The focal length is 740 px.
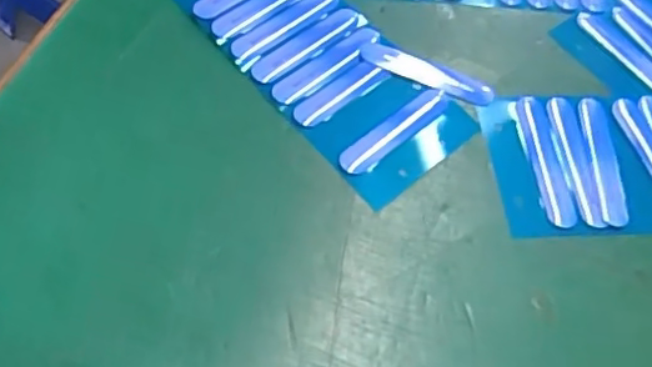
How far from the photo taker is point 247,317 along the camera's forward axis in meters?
0.232

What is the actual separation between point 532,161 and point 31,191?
173 millimetres

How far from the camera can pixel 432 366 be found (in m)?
0.235

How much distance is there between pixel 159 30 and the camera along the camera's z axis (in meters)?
0.274

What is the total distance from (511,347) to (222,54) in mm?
140

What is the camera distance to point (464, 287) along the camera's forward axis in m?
0.249

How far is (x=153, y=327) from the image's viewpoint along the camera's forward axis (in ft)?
0.738

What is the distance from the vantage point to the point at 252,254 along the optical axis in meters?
0.241

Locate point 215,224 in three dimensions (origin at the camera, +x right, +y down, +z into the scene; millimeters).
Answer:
(-36, 13, 242)

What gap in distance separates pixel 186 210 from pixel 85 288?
4.0 centimetres

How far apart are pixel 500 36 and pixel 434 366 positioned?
13.3 cm

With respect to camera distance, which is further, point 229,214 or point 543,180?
point 543,180

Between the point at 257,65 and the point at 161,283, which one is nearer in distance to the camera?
the point at 161,283

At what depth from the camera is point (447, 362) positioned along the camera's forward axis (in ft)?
0.775

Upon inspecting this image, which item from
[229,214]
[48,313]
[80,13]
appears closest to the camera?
[48,313]

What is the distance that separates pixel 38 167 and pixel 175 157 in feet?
0.149

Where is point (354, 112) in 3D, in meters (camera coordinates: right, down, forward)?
(0.010, -0.026, 0.271)

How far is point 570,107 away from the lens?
28.7 cm

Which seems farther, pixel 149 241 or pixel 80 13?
pixel 80 13

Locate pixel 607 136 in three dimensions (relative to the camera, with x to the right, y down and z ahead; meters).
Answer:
(0.103, -0.018, 0.286)

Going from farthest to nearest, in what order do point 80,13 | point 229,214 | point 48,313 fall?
point 80,13 > point 229,214 > point 48,313

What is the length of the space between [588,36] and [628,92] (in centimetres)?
2.8

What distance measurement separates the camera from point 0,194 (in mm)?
231
